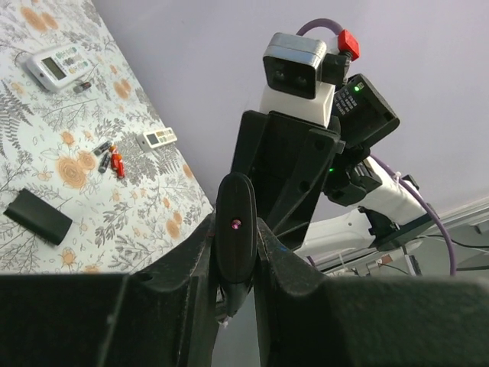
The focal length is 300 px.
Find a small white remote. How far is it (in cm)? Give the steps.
Location: (56, 66)
Opposite edges: (49, 49), (70, 82)
Apparent size = sqrt((70 - 49)^2 + (82 - 49)^2) = 39 px
Actual size ≈ 5.4 cm
Distance = focal length * actual size / apparent size = 300 * 5.4 / 39 = 41.5 cm
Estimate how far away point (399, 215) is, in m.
0.485
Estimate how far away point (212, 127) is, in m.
0.777
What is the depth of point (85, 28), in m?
0.587
